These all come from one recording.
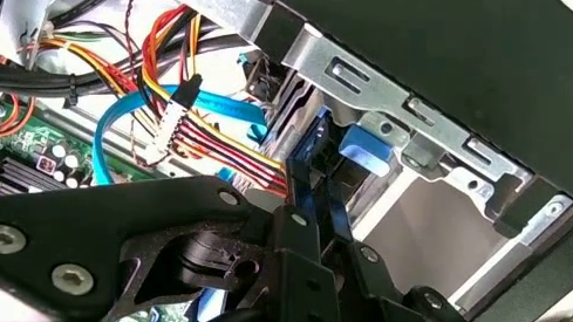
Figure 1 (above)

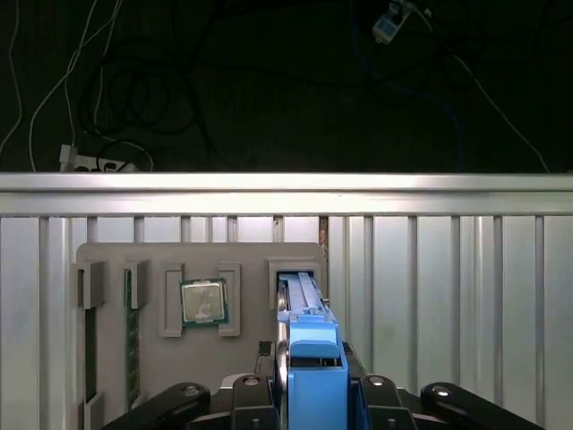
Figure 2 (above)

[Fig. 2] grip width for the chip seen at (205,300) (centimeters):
3.5
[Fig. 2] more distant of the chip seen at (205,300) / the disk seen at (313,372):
chip
